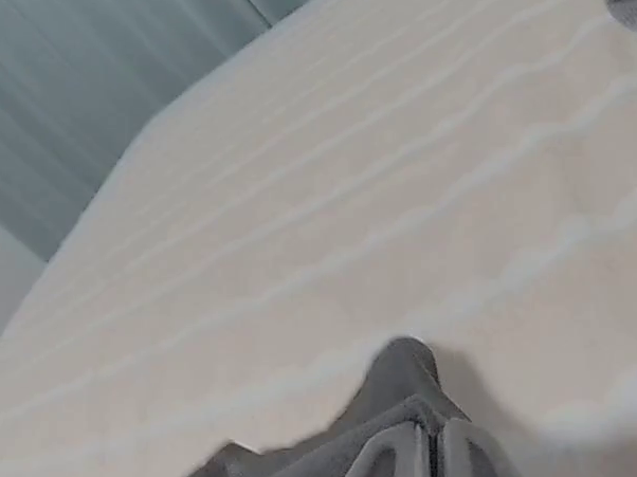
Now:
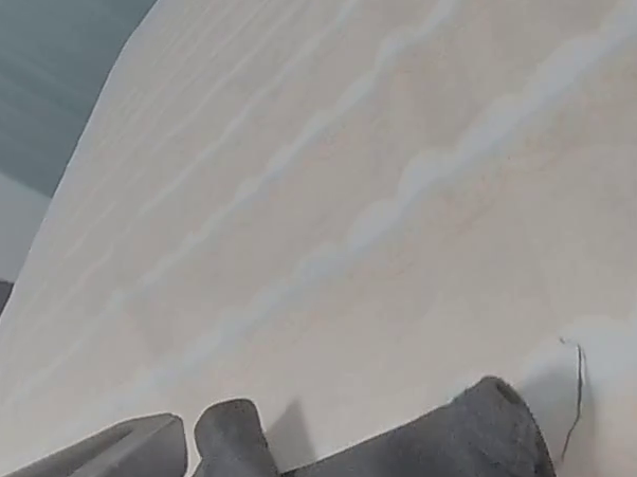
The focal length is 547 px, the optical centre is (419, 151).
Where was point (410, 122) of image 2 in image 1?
out of view
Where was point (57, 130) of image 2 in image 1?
[57, 185]
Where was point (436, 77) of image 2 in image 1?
out of view
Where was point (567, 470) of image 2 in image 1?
out of view
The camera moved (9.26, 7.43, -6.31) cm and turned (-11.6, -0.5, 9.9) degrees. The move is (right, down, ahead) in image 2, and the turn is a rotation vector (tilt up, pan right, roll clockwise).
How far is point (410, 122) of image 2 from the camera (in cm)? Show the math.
Same point in image 1: out of view, so can't triangulate
Depth by eye ≈ 19.8 cm
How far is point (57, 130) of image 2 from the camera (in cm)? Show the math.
Same point in image 1: (57, 185)
Lens distortion: too large to triangulate
Depth by eye ≈ 201.6 cm
